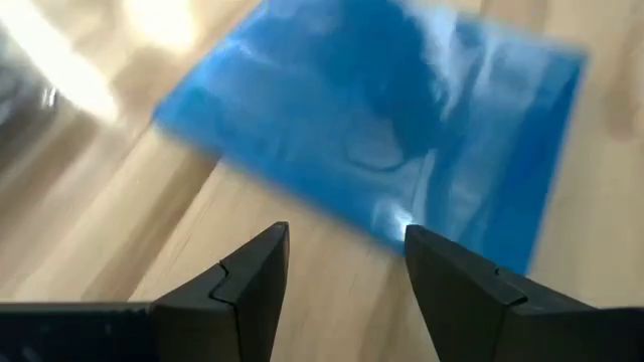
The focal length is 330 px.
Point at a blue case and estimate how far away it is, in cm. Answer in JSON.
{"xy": [383, 102], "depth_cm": 16.1}
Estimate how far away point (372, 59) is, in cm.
17.4
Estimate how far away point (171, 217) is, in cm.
13.6
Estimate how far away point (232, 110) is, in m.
0.161
